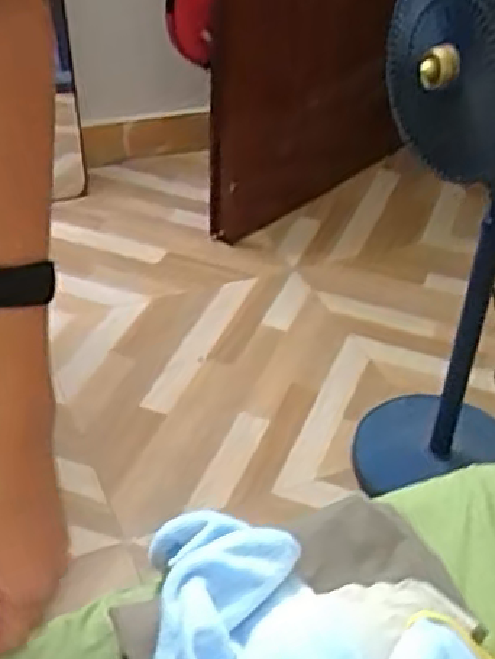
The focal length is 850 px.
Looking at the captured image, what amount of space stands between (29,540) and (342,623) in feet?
0.822

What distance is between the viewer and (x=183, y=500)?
140.4 centimetres

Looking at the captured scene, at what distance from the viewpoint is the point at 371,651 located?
1.940 feet

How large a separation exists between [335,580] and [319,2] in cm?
133.9

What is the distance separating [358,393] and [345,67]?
2.709ft

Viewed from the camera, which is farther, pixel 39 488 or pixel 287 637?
pixel 287 637

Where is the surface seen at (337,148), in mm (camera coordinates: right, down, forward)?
(207, -409, 1991)

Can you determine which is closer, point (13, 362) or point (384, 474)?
point (13, 362)

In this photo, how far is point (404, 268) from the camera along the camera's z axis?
1.774m

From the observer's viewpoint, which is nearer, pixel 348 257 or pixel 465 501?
pixel 465 501

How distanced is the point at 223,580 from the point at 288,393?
0.955m

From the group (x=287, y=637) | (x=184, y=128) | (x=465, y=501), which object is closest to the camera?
(x=287, y=637)

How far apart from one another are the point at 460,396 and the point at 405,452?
5.10 inches

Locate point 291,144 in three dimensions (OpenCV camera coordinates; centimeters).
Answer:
(9.5, -39.0, 185.8)

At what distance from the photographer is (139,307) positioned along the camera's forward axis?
68.12 inches

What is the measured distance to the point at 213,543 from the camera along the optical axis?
0.632 metres

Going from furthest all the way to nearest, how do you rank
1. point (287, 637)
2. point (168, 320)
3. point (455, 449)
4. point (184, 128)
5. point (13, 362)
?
1. point (184, 128)
2. point (168, 320)
3. point (455, 449)
4. point (287, 637)
5. point (13, 362)

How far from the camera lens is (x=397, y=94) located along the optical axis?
988 mm

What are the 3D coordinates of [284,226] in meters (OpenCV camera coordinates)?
(0.082, -0.224, 1.909)

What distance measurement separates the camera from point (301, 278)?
70.70 inches

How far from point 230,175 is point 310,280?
269mm

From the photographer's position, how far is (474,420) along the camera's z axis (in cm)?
127.5

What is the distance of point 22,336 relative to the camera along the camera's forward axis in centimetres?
49.1
